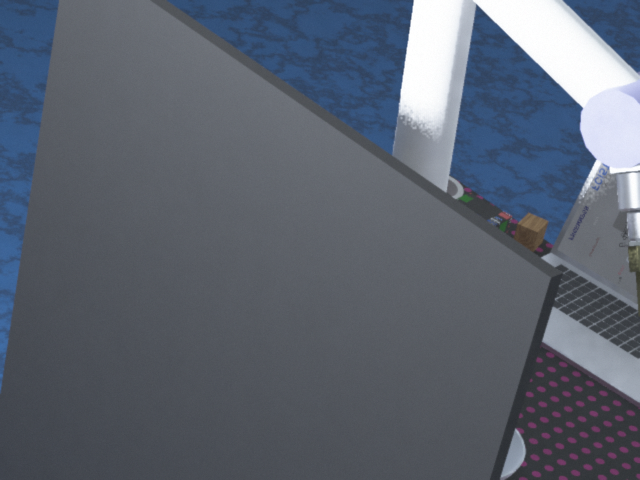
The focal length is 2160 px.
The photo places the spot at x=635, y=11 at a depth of 6.2 meters.
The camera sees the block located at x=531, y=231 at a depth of 3.4 meters.
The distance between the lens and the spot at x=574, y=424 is 3.0 meters.
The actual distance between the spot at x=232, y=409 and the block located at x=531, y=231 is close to 0.8 meters.
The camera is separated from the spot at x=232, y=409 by 2.7 meters.
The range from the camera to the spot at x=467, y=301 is 2.4 meters.
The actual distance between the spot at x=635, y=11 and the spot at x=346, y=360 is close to 3.8 meters.
